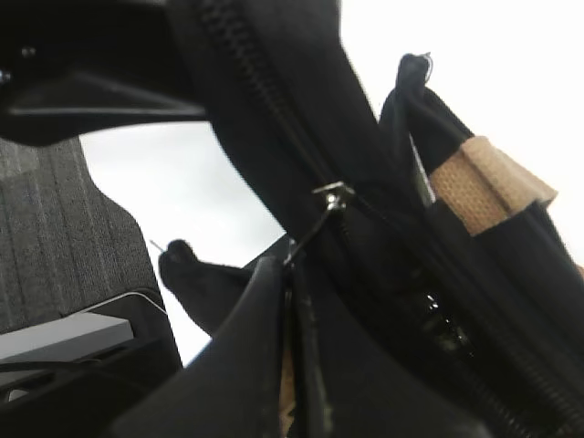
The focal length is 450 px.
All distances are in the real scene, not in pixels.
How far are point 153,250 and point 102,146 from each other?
0.10 meters

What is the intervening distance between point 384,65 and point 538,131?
0.404 ft

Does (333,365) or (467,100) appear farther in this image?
(467,100)

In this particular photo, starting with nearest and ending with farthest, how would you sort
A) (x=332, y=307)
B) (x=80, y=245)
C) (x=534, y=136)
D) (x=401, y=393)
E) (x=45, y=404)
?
(x=401, y=393) → (x=332, y=307) → (x=534, y=136) → (x=45, y=404) → (x=80, y=245)

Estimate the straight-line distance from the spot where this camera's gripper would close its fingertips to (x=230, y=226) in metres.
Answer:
0.21

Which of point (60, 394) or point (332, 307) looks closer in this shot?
point (332, 307)

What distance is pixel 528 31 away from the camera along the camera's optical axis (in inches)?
13.88

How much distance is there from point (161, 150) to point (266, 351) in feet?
0.97

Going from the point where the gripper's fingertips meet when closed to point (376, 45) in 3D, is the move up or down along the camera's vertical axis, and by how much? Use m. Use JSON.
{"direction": "up", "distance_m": 0.151}

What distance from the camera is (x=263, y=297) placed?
0.313 ft

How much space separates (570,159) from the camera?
0.32 m

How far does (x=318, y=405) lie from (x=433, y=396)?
17 millimetres

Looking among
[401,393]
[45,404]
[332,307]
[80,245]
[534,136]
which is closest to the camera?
[401,393]

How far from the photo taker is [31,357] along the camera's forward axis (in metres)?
0.69

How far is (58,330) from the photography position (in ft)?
2.63

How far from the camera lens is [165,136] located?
1.152 feet

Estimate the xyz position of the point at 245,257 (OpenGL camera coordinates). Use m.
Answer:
(-0.034, -0.039, -0.318)

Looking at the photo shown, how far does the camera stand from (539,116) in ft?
1.08

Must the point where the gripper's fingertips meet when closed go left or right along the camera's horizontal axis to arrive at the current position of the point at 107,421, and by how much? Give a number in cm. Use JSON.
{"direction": "left", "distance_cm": 25.4}

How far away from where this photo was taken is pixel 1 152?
52.41 inches

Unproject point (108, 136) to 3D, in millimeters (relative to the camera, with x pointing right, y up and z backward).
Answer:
(-146, 52, -355)

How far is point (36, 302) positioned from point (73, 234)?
19.5 cm

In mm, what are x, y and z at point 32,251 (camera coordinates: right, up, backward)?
(-709, -133, -1224)

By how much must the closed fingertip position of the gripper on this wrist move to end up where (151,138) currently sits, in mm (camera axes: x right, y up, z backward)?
(-111, 76, -230)

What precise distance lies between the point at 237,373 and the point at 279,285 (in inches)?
1.30

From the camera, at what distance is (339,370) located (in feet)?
0.23

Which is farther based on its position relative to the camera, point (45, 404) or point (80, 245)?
point (80, 245)
